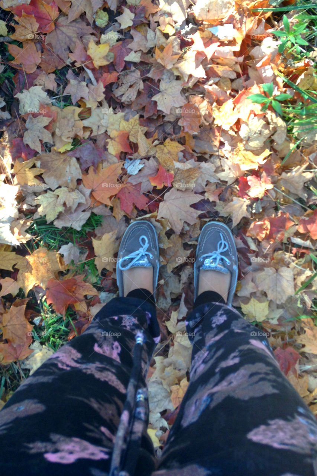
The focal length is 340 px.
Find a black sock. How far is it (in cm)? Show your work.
Pixel: (208, 298)
Endpoints: (194, 301), (222, 296)
Apparent size = sqrt((222 - 194)^2 + (301 - 296)^2) = 28 px
True size ≈ 7.0 cm
Distance from the camera = focal length * true size / apparent size = 340 * 7.0 / 28 = 85.0 cm
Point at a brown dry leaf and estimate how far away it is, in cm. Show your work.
Pixel: (39, 269)
Endpoints: (18, 284), (59, 254)
Apparent size = sqrt((59 - 18)^2 + (284 - 254)^2) = 51 px
True size ≈ 13.8 cm
Distance from the camera = focal length * true size / apparent size = 340 * 13.8 / 51 = 92.0 cm
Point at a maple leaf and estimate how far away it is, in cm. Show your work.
Pixel: (67, 292)
Endpoints: (46, 299), (92, 286)
Apparent size = sqrt((92 - 46)^2 + (299 - 286)^2) = 48 px
True size ≈ 13.1 cm
Distance from the camera = focal length * true size / apparent size = 340 * 13.1 / 48 = 92.8 cm
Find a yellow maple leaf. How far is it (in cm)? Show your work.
Pixel: (168, 153)
Endpoints: (164, 168), (172, 140)
Apparent size = sqrt((172 - 164)^2 + (168 - 140)^2) = 29 px
True size ≈ 7.9 cm
Distance from the camera = focal length * true size / apparent size = 340 * 7.9 / 29 = 92.6 cm
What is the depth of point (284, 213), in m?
0.914
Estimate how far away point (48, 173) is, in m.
0.934
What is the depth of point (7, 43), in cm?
94.4
